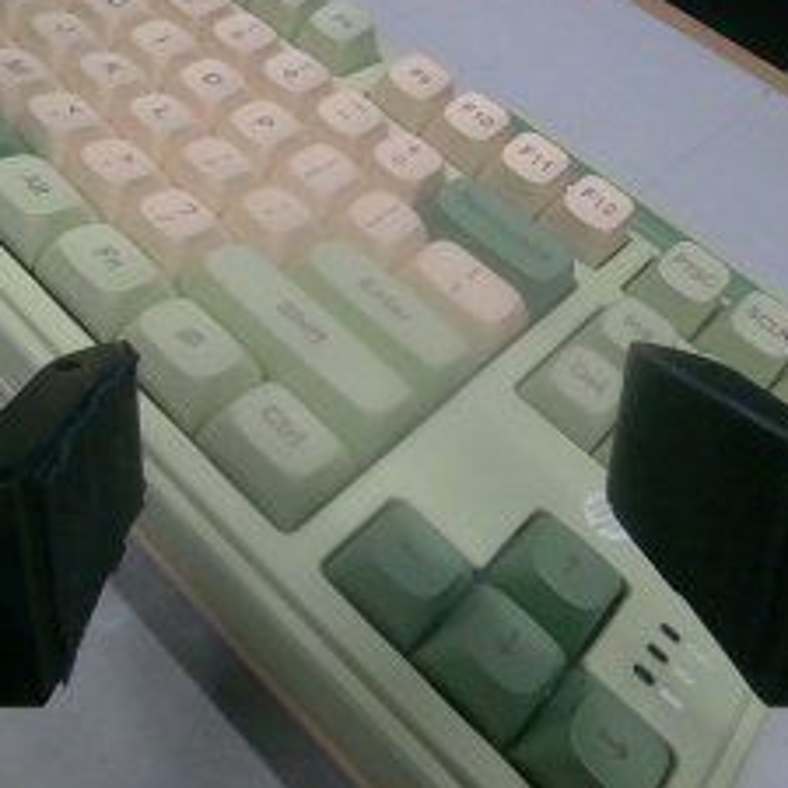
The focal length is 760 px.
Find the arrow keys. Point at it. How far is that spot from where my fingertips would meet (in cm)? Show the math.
Where the fingertips would meet: at (377, 415), depth ≈ 11.2 cm
Arrow keys: at (495, 625), depth ≈ 11.4 cm
Forward = object depth − fingertip depth = 11.4 − 11.2 = 0.2 cm
Right of the fingertips ≈ 1.8 cm
Down from the fingertips ≈ 3.2 cm
Distance = √(forward² + right² + down²) = √(0.2² + 1.8² + 3.2²) = 3.7 cm
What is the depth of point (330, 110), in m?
0.183
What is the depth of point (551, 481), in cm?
14.0
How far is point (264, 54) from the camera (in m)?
0.193
